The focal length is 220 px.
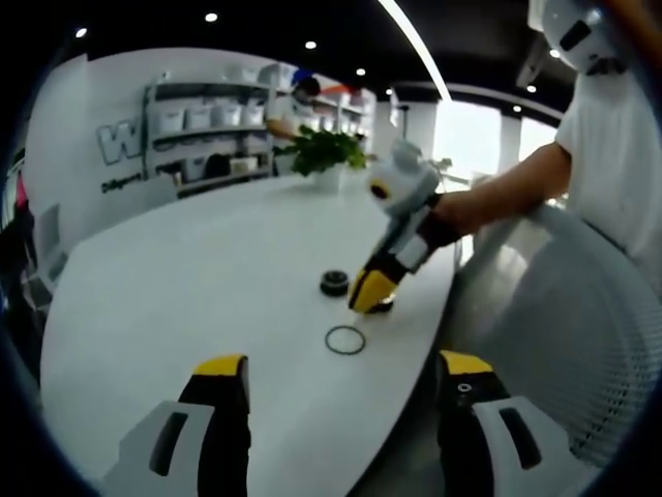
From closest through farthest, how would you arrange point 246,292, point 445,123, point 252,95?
point 246,292 → point 252,95 → point 445,123

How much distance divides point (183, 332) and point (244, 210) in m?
0.533

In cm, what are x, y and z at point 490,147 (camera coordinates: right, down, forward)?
(338.6, -239.3, 359.5)

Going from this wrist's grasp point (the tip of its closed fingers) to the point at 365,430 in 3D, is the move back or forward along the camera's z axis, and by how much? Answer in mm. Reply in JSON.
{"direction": "forward", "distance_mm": 23}

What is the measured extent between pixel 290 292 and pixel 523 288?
1.008ft

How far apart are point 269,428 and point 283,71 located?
10.572ft

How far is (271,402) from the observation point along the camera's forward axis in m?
0.158

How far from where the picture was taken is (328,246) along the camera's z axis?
1.458 ft

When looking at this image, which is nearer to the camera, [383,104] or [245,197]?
[245,197]

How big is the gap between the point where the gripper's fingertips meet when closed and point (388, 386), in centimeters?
10.1

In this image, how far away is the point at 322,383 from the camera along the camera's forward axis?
0.181 m

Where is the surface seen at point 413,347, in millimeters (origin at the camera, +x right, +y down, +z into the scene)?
(84, 103, 222)

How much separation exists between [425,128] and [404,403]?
5.573 meters

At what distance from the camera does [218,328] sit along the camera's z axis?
0.229 meters

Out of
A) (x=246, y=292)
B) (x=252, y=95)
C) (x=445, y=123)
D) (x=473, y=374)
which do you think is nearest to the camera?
(x=473, y=374)

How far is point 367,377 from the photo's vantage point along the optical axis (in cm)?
18.9

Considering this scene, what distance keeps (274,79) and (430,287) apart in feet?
9.220

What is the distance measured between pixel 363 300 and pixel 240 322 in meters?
0.152

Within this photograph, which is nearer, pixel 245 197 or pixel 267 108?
pixel 245 197

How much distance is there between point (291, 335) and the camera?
233 millimetres

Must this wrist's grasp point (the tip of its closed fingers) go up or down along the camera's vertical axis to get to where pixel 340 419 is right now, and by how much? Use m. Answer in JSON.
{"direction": "down", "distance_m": 0.080}

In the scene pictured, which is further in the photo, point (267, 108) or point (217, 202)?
point (267, 108)

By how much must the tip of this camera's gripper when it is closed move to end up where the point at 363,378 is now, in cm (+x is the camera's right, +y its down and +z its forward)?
(2.1, 6.0, 7.2)

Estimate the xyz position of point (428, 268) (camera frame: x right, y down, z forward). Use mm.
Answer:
(165, 24, 378)

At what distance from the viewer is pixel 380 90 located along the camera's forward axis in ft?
13.870

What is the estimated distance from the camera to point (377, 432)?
0.137m

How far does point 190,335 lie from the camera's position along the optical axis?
0.211 metres
